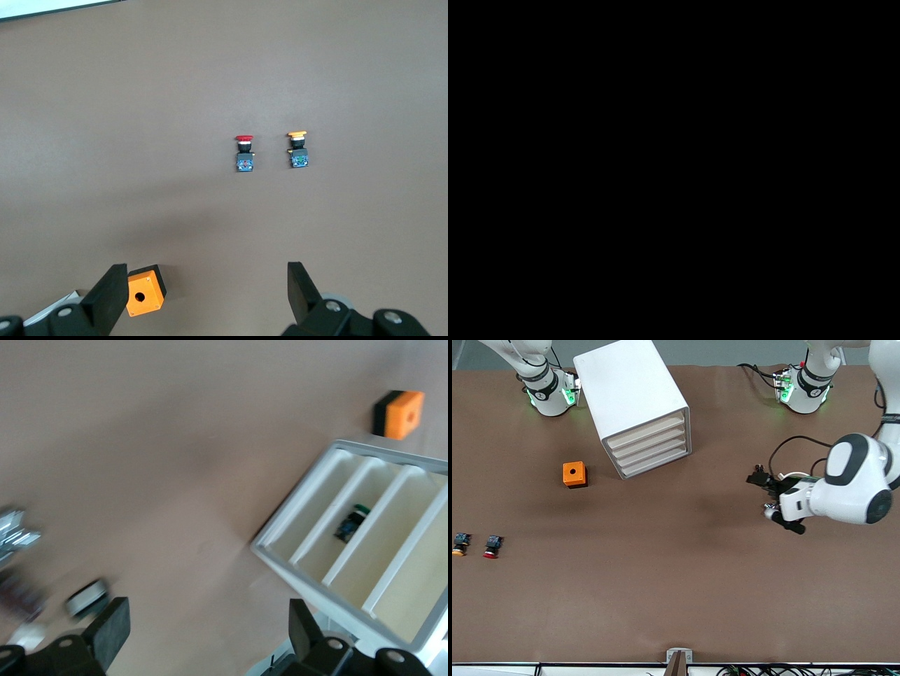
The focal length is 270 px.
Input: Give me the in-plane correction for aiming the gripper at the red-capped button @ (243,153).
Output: Right: 2.1 inches and up: 1.8 inches.
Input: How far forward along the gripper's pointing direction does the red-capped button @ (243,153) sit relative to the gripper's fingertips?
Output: 17.0 inches.
